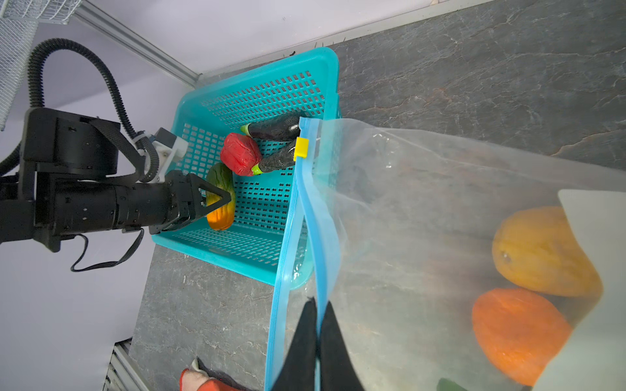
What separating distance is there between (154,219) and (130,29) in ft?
1.702

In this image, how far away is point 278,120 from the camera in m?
0.377

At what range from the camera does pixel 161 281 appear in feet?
1.756

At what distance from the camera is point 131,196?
27.4 centimetres

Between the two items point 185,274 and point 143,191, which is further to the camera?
point 185,274

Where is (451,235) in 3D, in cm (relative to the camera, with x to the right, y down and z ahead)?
(15.4, 5.0, 25.0)

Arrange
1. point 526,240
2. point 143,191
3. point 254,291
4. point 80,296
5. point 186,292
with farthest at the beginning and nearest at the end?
point 80,296, point 186,292, point 254,291, point 143,191, point 526,240

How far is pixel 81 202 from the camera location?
237 mm

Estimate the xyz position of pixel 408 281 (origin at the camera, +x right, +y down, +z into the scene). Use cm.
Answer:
(11.0, 10.4, 26.3)

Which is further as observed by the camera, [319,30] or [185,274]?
[185,274]

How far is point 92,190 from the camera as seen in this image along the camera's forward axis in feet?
0.808

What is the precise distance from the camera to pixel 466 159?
25.7 centimetres

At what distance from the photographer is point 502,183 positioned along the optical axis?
0.236 metres

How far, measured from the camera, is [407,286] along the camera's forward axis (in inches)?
10.38

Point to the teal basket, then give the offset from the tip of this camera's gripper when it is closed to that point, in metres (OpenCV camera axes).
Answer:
(257, 251), offset (-0.081, 0.033, 0.212)

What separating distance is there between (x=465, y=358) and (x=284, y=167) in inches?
12.92

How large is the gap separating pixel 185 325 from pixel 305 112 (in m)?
0.473

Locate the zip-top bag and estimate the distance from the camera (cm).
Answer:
[424,203], 27.0 cm

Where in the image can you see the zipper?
[321,220]

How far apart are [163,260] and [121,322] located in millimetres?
230
